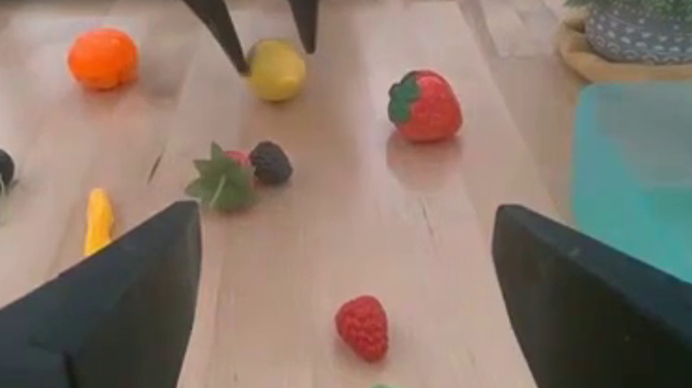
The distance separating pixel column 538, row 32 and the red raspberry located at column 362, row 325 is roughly 34.1cm.
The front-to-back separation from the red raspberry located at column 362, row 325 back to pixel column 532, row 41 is 22.4cm.
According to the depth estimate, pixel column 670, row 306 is 7.4cm from the camera.
